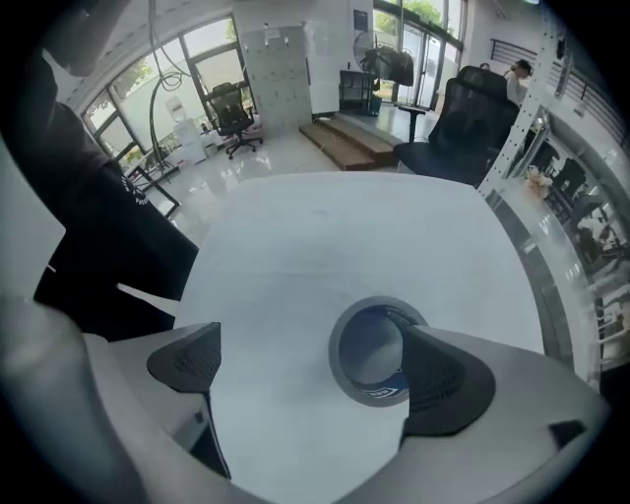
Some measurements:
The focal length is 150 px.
Q1. is the camera less than 40 inches away from pixel (272, 124)
A1. Nope.

Q2. Along the viewing direction, how far away is pixel (309, 195)? Report lengths in inches.
A2. 11.1 inches.

Q3. Of pixel (359, 189) and pixel (391, 261), which has the smaller depth?
A3. Pixel (391, 261).

